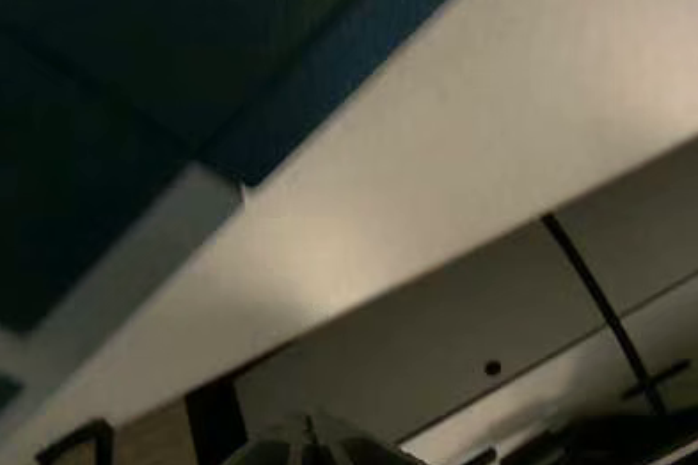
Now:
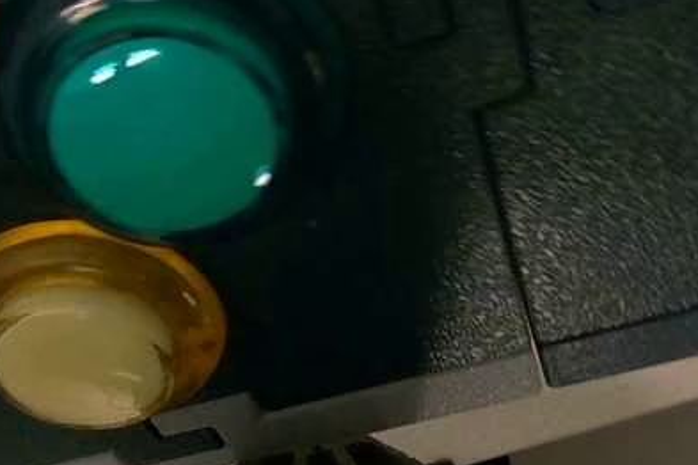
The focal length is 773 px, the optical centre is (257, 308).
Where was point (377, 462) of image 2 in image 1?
on the gripper
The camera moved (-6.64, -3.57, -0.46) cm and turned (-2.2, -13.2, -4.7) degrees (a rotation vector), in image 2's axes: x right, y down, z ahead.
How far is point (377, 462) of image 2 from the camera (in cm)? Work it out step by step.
Match in image 1: it moves with the camera, so can't triangulate
Estimated depth ≈ 11.2 cm
